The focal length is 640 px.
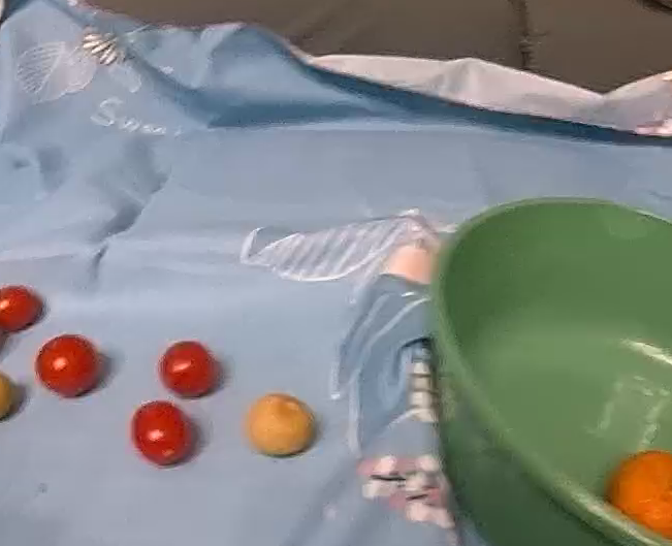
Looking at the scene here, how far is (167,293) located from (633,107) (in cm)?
45.5

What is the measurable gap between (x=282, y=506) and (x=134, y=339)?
13.6 cm

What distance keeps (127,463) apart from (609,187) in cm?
43.3

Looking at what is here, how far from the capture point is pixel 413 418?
0.24m

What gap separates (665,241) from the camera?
0.30 meters

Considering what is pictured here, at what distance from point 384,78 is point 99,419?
42.0 cm

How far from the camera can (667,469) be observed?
217 millimetres

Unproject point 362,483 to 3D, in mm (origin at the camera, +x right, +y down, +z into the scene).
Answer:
(11, 76, 225)

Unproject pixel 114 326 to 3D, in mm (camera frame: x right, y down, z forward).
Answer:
(-121, 27, 334)

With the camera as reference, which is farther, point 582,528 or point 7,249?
point 7,249

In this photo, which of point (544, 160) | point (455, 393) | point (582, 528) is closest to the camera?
point (582, 528)

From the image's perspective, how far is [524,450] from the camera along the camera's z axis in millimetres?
169

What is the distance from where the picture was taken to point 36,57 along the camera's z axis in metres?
0.56

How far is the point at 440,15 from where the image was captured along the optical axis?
59.2 centimetres

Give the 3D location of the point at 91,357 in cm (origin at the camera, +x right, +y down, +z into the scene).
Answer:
(-11.7, 3.8, 28.8)

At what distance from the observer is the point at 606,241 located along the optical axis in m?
0.30

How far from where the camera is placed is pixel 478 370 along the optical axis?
0.937 feet

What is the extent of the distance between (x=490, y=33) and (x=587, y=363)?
1.333 ft

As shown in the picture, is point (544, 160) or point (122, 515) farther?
point (544, 160)

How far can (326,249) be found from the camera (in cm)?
35.3

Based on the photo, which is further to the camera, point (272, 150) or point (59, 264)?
point (272, 150)

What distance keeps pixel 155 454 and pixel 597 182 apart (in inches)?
16.67

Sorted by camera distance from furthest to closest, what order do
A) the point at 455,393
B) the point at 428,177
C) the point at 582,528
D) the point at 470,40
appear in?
the point at 470,40
the point at 428,177
the point at 455,393
the point at 582,528
